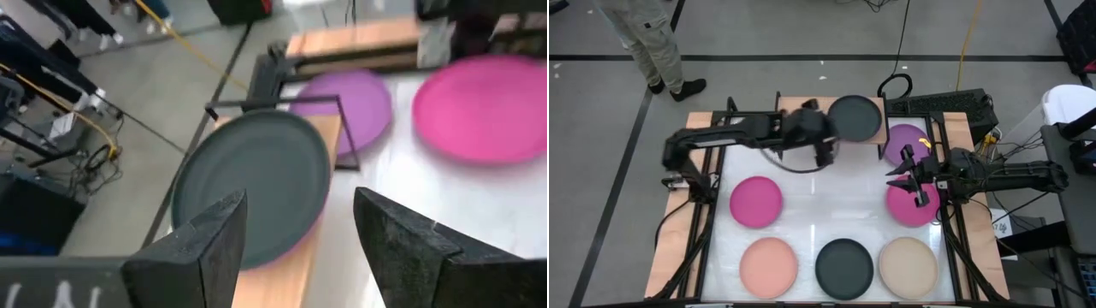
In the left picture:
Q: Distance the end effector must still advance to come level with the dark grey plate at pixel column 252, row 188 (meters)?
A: 0.185 m more.
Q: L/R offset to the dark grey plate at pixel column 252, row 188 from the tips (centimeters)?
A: About 3.7 cm left, I think.
